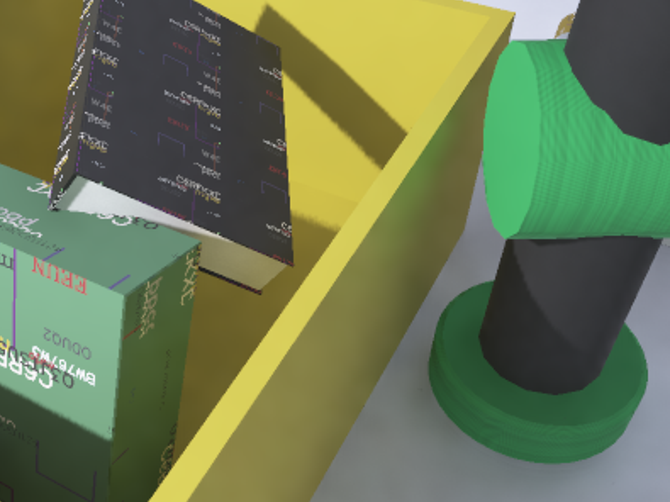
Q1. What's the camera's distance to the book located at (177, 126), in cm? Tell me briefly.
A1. I'd say 43.4 cm.

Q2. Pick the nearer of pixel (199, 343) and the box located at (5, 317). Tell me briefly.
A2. Should be the box located at (5, 317).

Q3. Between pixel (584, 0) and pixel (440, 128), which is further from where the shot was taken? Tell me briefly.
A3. Pixel (440, 128), I'd say.

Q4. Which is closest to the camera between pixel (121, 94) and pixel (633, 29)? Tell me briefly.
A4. Pixel (633, 29).

